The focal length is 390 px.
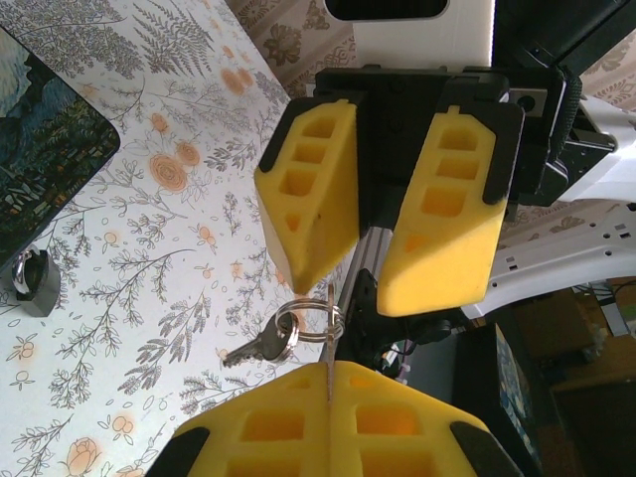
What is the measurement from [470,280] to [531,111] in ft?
0.253

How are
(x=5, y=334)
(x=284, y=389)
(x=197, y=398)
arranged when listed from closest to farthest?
(x=284, y=389) → (x=5, y=334) → (x=197, y=398)

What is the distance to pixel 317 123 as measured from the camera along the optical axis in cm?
13.0

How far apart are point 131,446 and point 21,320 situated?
0.340 ft

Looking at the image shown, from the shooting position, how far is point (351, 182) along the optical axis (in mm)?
137

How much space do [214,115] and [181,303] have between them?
0.243 metres

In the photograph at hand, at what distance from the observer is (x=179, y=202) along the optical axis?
14.19 inches

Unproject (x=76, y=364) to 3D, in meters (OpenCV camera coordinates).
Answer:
(-0.153, 0.078, 0.239)

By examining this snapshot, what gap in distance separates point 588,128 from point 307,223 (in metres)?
0.225

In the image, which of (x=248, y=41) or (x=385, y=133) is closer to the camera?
(x=385, y=133)

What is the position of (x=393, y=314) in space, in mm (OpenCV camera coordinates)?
(18, 19, 98)

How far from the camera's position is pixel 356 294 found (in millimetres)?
548

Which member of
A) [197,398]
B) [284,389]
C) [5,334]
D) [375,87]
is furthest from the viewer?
[197,398]

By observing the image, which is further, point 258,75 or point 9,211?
point 258,75

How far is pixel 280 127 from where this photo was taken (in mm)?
132

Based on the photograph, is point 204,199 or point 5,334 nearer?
point 5,334

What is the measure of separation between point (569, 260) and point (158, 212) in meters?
0.400

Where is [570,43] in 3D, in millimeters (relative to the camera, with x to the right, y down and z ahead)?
(115, -90, 177)

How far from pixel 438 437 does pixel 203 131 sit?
425 millimetres

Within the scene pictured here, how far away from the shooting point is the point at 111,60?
36.0 centimetres

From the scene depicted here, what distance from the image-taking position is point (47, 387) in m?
0.222

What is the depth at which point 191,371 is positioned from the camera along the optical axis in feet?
0.991

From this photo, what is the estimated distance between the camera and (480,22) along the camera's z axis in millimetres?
128
